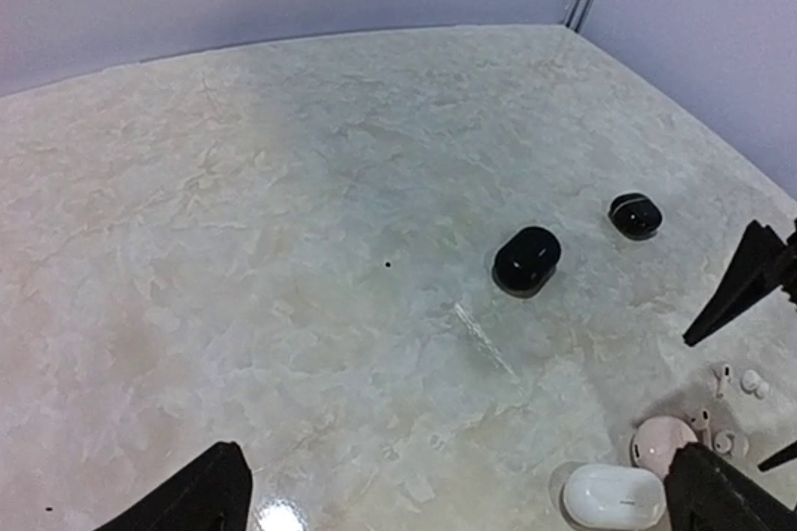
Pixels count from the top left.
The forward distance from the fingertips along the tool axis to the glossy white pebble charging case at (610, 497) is 10 centimeters.
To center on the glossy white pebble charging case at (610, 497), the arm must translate right.
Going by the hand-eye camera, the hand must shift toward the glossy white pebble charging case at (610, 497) down.
